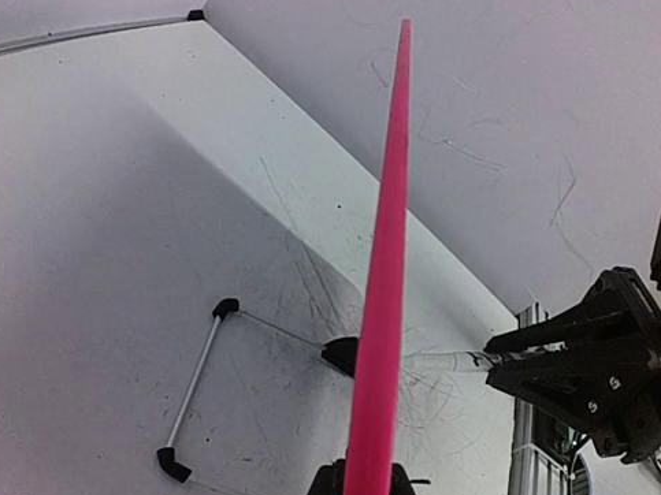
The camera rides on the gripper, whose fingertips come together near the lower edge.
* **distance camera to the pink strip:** 7.1 cm
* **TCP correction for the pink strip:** Right 0.2 cm, then up 3.9 cm
